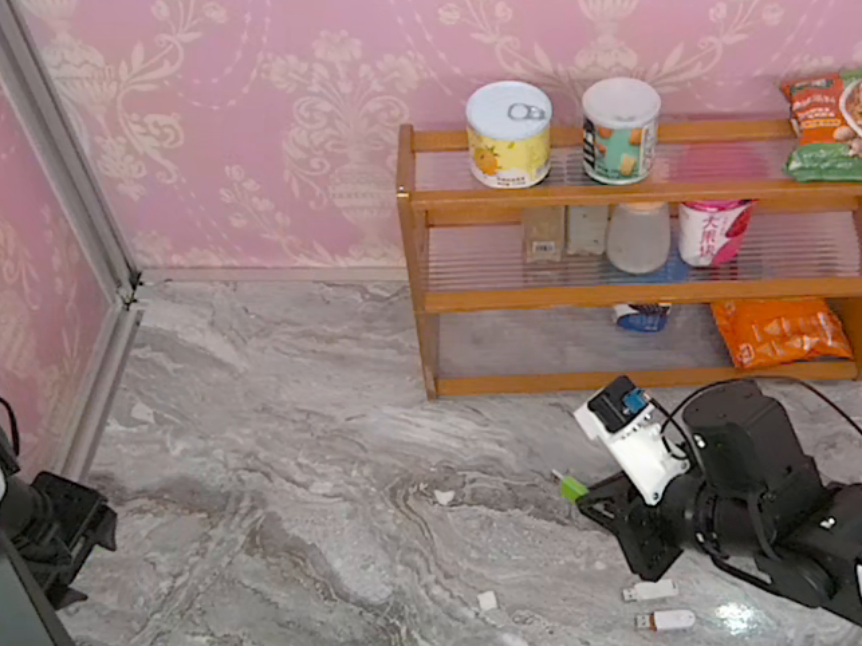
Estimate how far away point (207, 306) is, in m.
1.201
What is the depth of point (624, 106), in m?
0.864
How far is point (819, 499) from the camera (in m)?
0.674
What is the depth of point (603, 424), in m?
0.742
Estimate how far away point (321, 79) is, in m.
1.049
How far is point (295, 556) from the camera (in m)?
0.990
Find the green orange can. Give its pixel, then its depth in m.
(620, 113), 0.862 m
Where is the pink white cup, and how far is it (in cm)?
(713, 233), 98.4 cm
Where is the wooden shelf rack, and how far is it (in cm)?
(720, 264), 100.7 cm
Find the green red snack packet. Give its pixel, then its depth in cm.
(849, 126), 88.9 cm
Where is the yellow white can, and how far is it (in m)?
(510, 122), 0.866 m
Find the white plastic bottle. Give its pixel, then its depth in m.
(638, 232), 1.007 m
